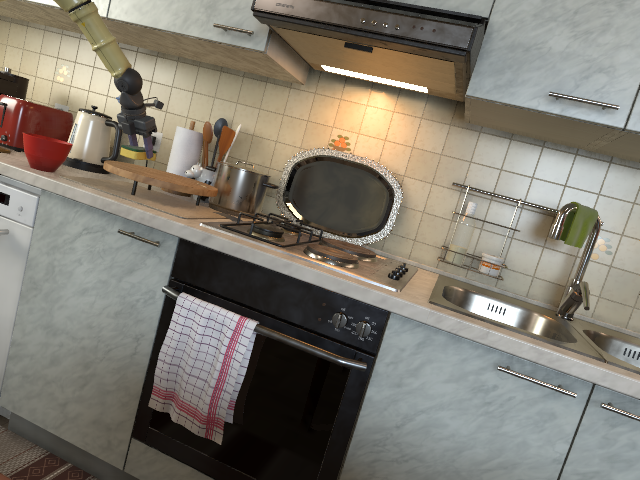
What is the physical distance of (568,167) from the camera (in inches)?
60.75

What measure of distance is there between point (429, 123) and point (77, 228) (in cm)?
119.7

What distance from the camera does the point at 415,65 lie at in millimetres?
1320

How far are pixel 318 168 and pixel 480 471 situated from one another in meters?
1.134

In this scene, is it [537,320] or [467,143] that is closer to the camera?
[537,320]

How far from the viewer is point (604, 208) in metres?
1.518

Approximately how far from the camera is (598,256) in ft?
5.018

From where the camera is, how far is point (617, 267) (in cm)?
151.6

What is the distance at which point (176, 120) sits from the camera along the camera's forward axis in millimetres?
1962

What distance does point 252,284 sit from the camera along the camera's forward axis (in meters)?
1.219

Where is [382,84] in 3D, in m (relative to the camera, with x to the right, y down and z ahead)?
(0.227, -0.564, 1.706)

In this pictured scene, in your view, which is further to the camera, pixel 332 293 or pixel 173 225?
pixel 173 225

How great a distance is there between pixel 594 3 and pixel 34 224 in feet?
5.467

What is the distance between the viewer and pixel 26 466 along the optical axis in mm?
1433

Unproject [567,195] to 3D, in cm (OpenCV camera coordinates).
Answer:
(81.5, -14.7, 154.8)

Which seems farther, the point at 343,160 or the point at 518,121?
the point at 343,160

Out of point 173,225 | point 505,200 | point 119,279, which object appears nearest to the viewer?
point 173,225

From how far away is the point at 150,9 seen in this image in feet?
5.037

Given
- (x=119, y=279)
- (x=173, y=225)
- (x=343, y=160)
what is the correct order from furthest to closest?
1. (x=343, y=160)
2. (x=119, y=279)
3. (x=173, y=225)

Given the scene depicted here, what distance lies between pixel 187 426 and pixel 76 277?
555 mm

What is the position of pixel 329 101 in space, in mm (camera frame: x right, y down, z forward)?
(36, -521, 1767)

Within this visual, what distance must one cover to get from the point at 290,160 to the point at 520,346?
1096 mm

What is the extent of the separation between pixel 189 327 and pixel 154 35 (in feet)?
3.500
